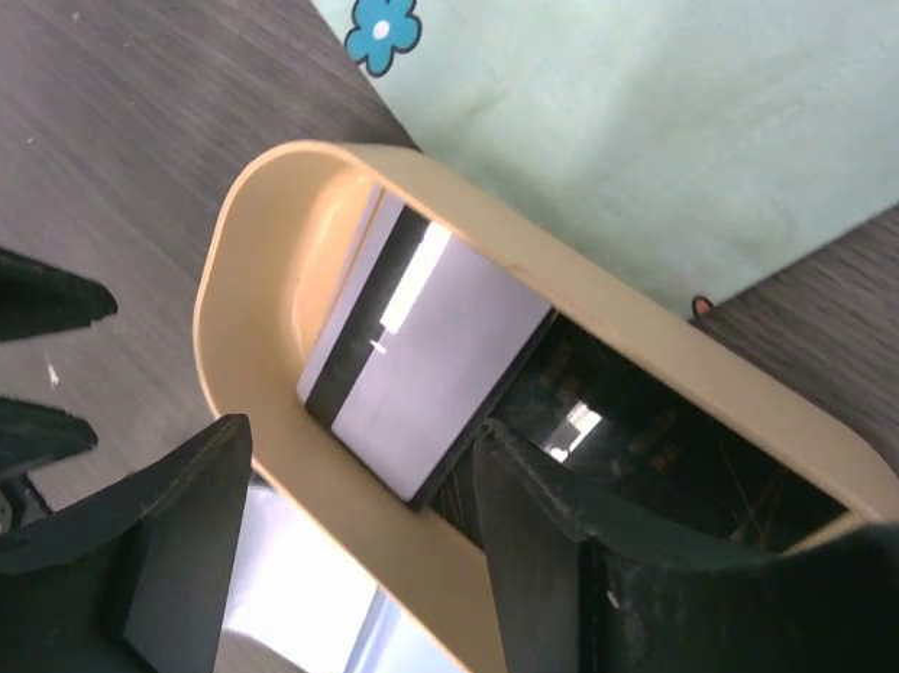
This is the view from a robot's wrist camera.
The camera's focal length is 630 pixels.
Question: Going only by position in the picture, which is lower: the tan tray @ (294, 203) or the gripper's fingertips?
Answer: The gripper's fingertips

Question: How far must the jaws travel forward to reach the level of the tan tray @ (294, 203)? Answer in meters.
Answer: 0.071

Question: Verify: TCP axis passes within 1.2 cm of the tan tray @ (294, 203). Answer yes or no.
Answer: No

